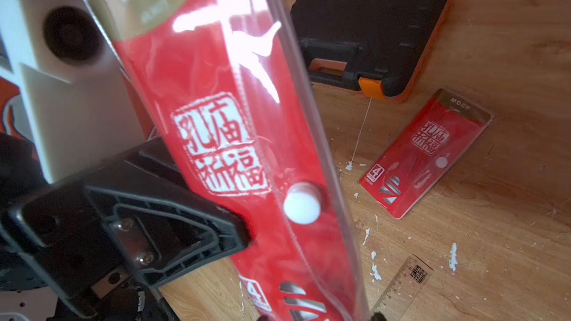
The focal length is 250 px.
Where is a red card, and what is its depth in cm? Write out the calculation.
Location: (448, 124)
Edges: (403, 131), (447, 170)
Size in the image = √((447 - 403)² + (170 - 131)²) = 59 px
Physical size ≈ 7.6 cm
Depth = focal length × physical size / size in the image = 250 × 7.6 / 59 = 32.2 cm
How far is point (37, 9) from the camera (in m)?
0.100
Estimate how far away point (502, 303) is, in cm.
25.2
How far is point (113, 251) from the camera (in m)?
0.140
